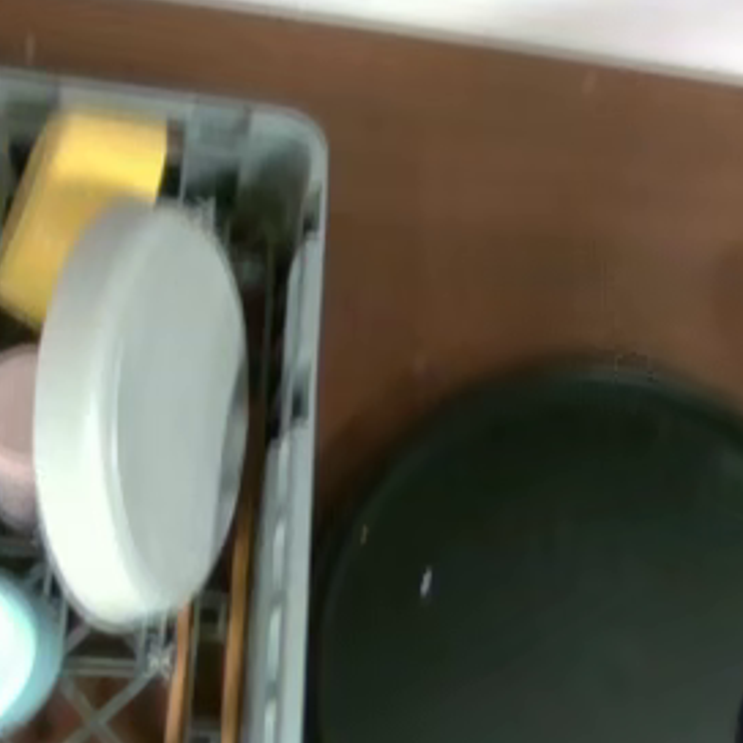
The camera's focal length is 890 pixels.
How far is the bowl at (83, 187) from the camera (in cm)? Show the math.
Actual size ≈ 10.7 cm
Edge pixels: (36, 326), (118, 109)
Apparent size = √((118 − 36)² + (326 − 109)²) = 232 px
Depth = focal length × actual size / apparent size = 890 × 10.7 / 232 = 41.0 cm
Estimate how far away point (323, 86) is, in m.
0.590
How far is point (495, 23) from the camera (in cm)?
61.3
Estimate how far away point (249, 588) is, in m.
0.447
